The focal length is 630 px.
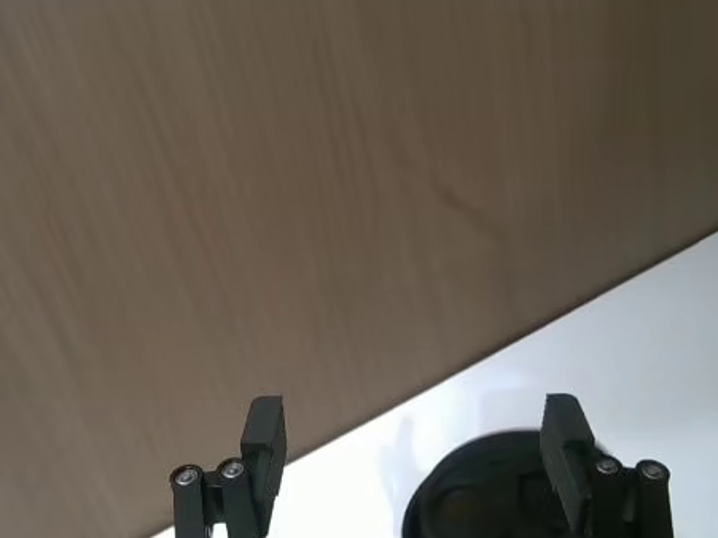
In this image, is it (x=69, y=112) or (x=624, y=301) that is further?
(x=624, y=301)

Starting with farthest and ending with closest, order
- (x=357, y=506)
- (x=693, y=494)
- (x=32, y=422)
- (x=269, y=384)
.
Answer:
(x=269, y=384) → (x=357, y=506) → (x=32, y=422) → (x=693, y=494)

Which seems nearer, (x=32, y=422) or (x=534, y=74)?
(x=32, y=422)

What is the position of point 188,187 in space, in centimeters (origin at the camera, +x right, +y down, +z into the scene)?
(-9.7, -4.7, 36.5)

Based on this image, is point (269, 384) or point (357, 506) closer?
point (357, 506)

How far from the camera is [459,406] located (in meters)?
0.455

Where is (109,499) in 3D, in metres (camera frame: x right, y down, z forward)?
(-0.153, 0.142, 0.387)

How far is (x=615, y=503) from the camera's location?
0.144 meters

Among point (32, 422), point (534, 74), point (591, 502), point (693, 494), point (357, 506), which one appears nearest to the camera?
point (591, 502)

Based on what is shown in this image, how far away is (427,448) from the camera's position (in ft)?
1.385

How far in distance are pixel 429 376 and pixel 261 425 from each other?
0.328 meters

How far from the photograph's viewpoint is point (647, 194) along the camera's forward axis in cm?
55.3

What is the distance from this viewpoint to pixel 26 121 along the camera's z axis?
320 millimetres

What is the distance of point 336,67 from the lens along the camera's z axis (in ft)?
1.278

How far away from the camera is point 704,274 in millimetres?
542

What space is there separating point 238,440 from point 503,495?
0.242 meters

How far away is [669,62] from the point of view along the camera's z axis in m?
0.524

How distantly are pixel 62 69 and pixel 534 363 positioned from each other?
36.8 cm

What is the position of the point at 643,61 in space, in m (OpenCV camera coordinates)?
(0.237, -0.172, 0.510)

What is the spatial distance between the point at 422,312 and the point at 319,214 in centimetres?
11.6

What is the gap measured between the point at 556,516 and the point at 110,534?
302 mm

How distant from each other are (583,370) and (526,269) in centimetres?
9.4

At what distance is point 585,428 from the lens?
0.531 ft
